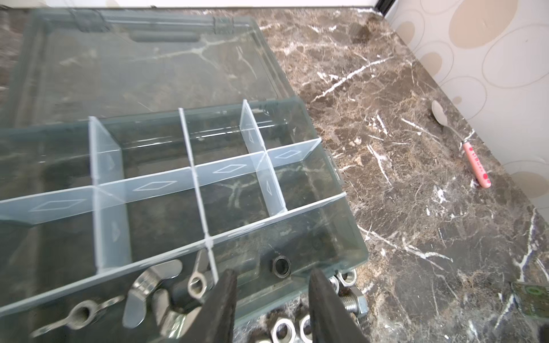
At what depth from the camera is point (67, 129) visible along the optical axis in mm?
175

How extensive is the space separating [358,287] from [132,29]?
45.7 cm

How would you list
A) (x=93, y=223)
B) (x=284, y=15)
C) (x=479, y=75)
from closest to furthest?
1. (x=93, y=223)
2. (x=284, y=15)
3. (x=479, y=75)

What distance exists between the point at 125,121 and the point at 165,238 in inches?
4.55

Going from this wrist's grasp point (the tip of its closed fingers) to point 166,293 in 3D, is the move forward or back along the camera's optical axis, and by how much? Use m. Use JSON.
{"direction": "forward", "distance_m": 0.083}

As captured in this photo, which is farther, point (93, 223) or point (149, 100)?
point (149, 100)

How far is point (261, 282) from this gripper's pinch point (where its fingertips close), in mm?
128

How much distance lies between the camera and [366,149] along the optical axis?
31.6 cm

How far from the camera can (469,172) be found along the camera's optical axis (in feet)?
1.176

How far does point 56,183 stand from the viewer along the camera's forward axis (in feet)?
0.628

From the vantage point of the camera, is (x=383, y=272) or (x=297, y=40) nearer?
(x=383, y=272)

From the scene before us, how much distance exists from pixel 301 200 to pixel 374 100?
25.3cm

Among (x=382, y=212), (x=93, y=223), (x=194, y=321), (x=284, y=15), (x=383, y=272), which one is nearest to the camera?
(x=194, y=321)

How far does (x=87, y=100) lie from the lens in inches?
9.17

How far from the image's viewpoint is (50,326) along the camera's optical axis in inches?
5.52

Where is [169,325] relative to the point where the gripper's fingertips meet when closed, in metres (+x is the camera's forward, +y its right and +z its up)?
(0.068, -0.086, -0.071)

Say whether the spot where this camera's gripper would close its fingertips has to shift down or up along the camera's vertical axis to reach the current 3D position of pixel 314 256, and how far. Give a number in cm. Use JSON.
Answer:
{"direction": "down", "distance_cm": 4.5}

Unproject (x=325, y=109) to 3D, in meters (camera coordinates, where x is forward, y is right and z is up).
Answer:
(0.328, 0.089, 0.098)

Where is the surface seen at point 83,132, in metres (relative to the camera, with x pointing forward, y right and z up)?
(0.182, -0.180, 0.034)

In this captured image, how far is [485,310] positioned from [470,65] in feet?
1.563

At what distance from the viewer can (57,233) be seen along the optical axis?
17.8cm

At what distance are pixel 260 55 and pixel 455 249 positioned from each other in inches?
16.65

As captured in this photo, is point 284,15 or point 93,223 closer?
point 93,223

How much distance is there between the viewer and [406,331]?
22.6 centimetres

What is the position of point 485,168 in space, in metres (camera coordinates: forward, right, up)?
(0.374, 0.414, 0.005)

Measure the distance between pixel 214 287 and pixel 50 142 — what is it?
0.724 ft

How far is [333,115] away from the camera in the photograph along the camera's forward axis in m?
0.327
